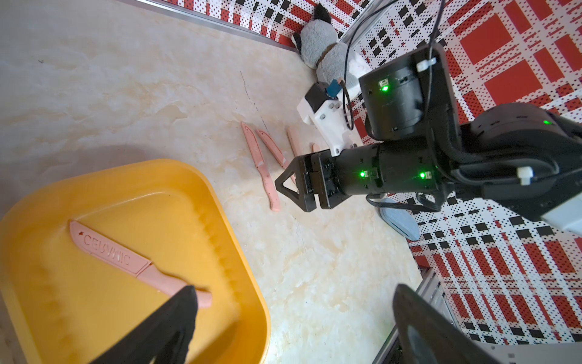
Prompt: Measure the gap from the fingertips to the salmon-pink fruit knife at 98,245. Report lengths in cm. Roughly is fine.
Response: 25

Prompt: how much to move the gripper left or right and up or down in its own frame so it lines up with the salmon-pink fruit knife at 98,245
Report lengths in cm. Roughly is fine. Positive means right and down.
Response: [-21, 7]

